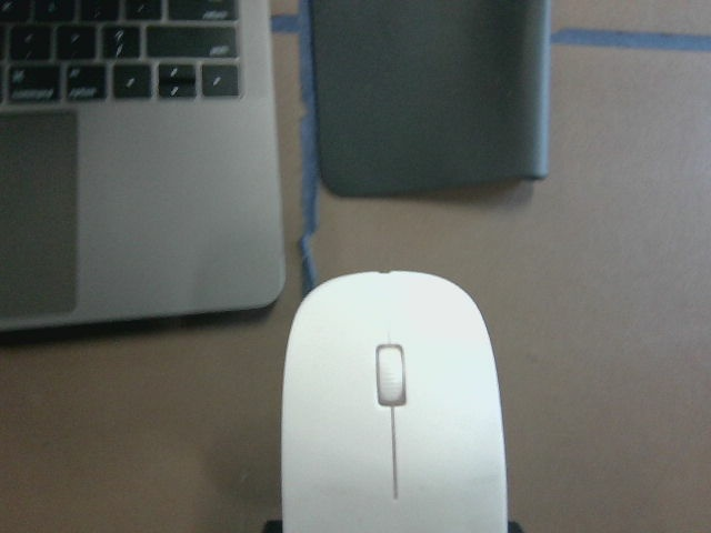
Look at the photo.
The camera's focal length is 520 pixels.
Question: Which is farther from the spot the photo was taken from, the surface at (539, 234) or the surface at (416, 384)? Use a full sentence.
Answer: Between the surface at (539, 234) and the surface at (416, 384), the object deeper in the scene is the surface at (539, 234).

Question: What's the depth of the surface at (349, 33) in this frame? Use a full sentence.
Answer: From where the picture was taken, the surface at (349, 33) is about 0.256 m away.

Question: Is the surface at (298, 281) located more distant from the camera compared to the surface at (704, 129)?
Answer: No.

